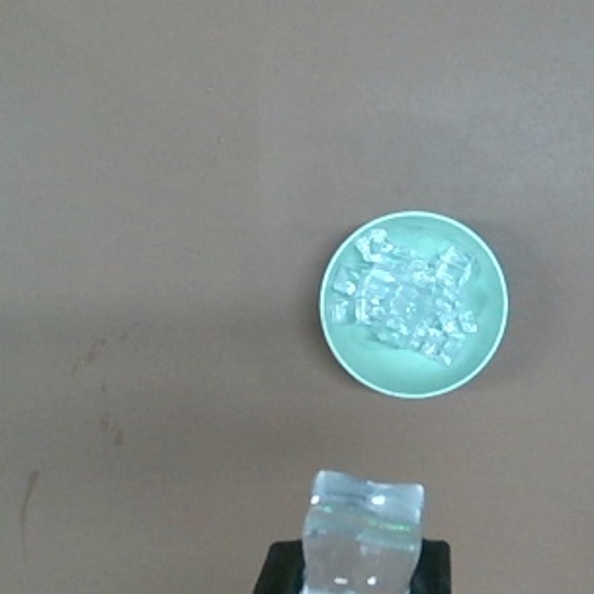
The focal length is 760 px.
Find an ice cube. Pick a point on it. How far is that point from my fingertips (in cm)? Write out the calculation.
Where the fingertips would meet: pixel (356, 583), depth ≈ 16.4 cm
Ice cube: pixel (366, 528), depth ≈ 14.5 cm
Forward = object depth - fingertip depth = 14.5 - 16.4 = -1.9 cm
Right of the fingertips ≈ 0.3 cm
Down from the fingertips ≈ -1.7 cm
Total distance = sqrt(forward^2 + right^2 + down^2) = sqrt((-1.9)^2 + 0.3^2 + (-1.7)^2) = 2.6 cm
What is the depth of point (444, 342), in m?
0.576
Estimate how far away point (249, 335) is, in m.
0.597
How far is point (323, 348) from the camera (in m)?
0.598
